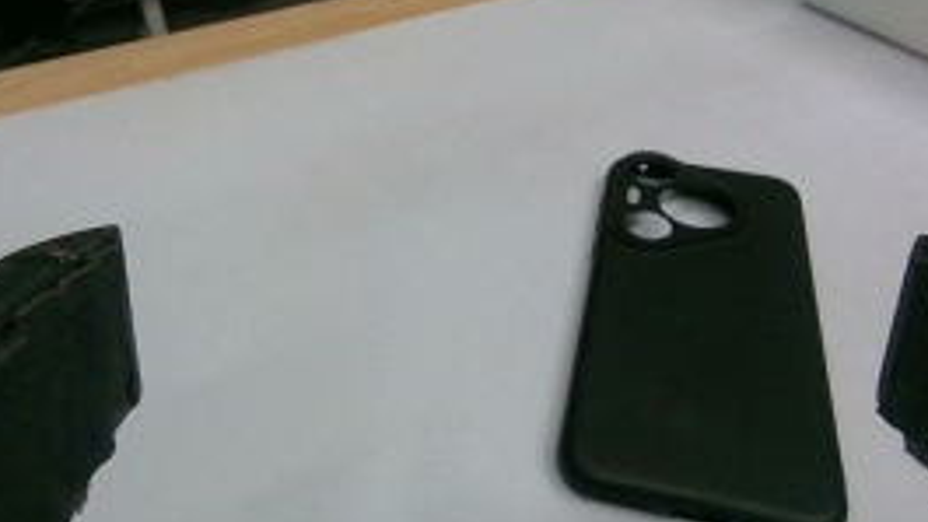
**How wide is the phone at x=698, y=425, so I know how far to open the claw?**
75 millimetres

